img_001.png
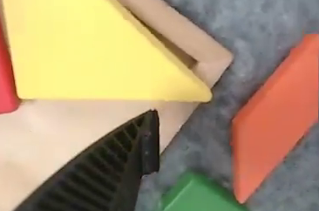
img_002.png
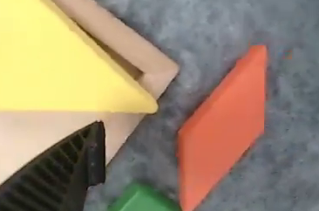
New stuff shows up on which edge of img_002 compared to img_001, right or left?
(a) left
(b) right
b
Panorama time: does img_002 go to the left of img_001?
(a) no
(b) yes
a
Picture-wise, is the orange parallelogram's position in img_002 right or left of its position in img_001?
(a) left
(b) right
a
